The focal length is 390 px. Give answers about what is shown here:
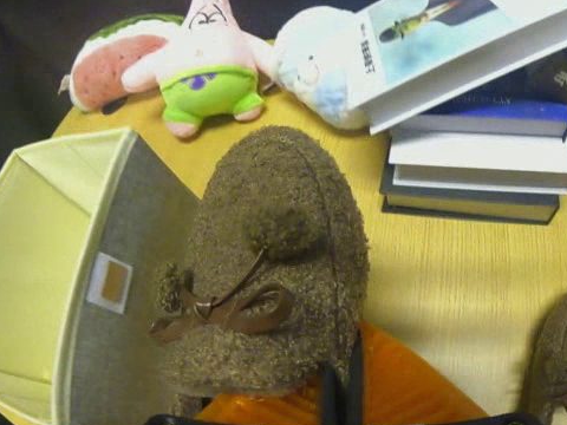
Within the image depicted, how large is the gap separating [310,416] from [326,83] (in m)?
0.370

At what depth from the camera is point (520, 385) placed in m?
0.240

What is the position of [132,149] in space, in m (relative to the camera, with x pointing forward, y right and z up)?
(0.282, -0.118, 0.053)

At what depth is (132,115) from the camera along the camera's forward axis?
0.619 meters

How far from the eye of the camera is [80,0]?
0.650 meters

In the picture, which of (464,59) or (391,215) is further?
(391,215)

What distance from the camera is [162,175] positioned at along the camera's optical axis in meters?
0.317

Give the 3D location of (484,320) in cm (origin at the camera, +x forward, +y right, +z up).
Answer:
(28.3, 16.3, -10.9)

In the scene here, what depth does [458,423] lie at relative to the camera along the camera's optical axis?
2.63 inches

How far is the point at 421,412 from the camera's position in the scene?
0.080 meters

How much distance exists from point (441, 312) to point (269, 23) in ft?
2.087

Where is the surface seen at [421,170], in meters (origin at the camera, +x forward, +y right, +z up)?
(0.314, 0.117, 0.040)

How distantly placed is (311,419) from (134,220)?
234 millimetres

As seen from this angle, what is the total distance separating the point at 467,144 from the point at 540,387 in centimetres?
23.5

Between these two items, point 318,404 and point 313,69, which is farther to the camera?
point 313,69

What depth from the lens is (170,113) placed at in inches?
19.38

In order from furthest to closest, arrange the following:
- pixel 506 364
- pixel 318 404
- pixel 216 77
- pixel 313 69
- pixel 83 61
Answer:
pixel 83 61, pixel 216 77, pixel 313 69, pixel 506 364, pixel 318 404

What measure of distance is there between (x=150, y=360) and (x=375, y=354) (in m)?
0.222

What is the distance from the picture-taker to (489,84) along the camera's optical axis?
283 mm

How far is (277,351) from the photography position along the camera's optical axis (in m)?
0.106

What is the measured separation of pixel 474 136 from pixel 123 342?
0.337 meters

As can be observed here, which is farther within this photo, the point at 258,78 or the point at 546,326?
the point at 258,78

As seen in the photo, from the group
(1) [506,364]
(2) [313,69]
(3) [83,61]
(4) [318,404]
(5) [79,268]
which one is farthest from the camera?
(3) [83,61]
